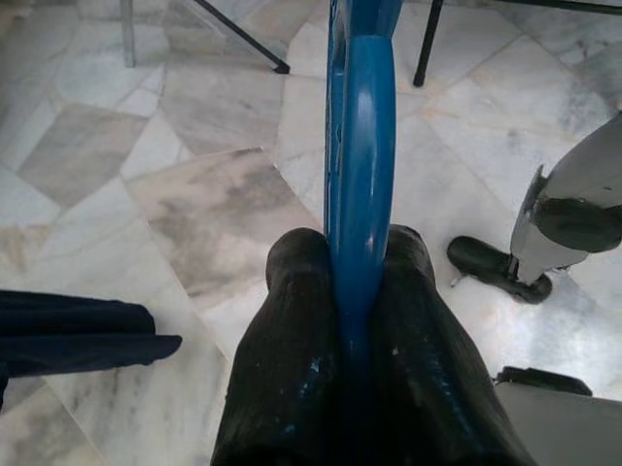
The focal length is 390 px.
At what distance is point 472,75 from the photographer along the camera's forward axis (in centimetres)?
85.4

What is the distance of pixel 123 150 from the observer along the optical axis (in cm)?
89.9

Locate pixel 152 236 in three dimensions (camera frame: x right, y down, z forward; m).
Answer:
(-0.346, 0.001, 0.837)

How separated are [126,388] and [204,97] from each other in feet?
2.123

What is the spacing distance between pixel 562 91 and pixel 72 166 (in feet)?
3.617

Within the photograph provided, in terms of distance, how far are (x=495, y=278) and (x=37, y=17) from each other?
50.09 inches

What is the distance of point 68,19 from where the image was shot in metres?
1.009

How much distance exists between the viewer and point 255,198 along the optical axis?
2.721 ft

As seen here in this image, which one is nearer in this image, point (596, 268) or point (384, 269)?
point (384, 269)

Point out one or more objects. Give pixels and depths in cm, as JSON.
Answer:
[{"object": "blue bar", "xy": [361, 174], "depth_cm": 6.5}]

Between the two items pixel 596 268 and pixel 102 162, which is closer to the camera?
pixel 596 268

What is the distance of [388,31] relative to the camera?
0.242ft

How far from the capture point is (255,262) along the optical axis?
2.602 ft

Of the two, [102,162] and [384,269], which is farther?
[102,162]

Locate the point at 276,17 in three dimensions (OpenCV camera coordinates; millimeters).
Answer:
(-90, -532, 947)

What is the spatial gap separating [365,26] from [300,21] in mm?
989

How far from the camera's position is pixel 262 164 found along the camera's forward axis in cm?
84.8

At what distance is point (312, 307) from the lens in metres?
0.063
